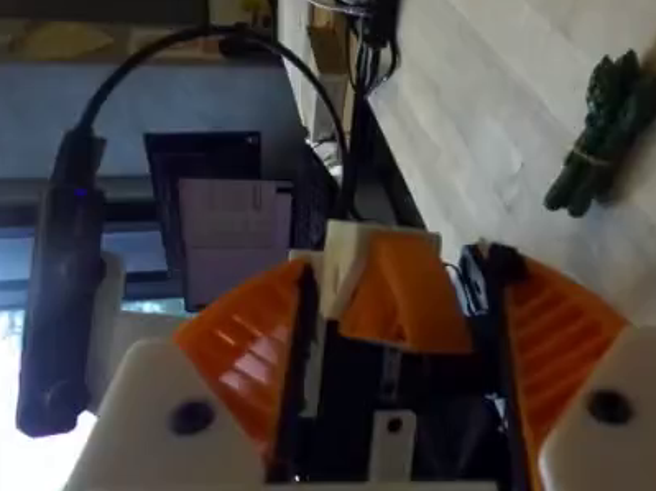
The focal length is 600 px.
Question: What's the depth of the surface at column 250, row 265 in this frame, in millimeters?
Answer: The surface at column 250, row 265 sits 1287 millimeters from the camera.

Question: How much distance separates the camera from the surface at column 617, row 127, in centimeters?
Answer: The surface at column 617, row 127 appears at a camera distance of 29.9 centimeters.

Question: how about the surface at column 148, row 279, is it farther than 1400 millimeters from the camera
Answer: Yes.

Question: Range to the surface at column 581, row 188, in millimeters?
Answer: Along the camera's viewing axis, the surface at column 581, row 188 is 331 millimeters out.

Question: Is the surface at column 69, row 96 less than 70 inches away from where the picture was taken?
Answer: No.

